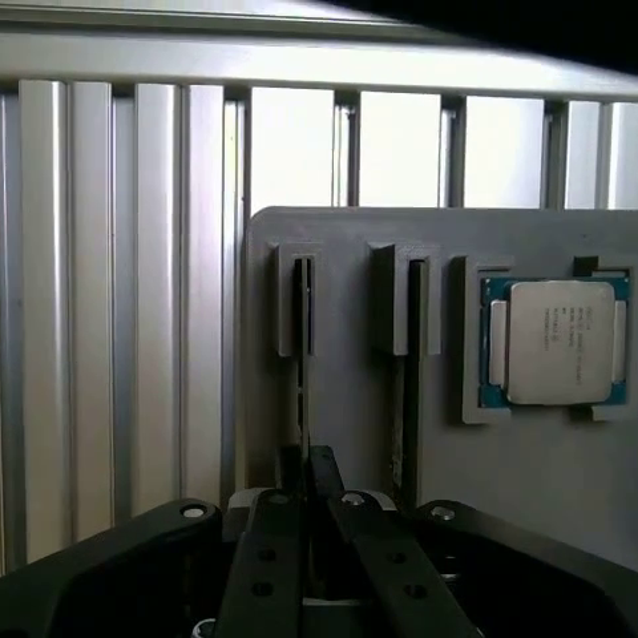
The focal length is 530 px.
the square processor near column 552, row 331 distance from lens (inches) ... 7
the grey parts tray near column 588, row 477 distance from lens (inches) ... 8
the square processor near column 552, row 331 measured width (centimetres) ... 5
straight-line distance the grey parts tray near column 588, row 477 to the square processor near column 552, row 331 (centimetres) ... 6
